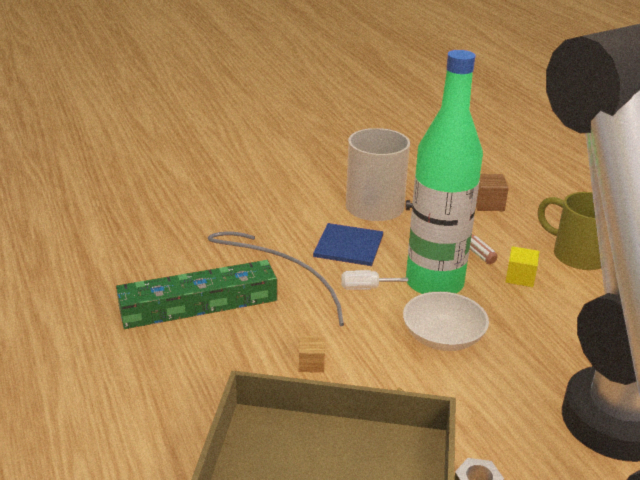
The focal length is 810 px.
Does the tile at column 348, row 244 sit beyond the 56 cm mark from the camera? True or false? true
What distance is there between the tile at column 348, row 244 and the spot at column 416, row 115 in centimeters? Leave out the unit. 47.1
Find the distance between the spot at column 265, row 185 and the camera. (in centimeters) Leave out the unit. 125.3
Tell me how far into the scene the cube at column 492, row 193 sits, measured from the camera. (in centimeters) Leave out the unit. 118.4
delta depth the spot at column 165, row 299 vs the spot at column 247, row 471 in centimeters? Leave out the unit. 17.6
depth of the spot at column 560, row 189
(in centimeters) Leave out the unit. 126.2
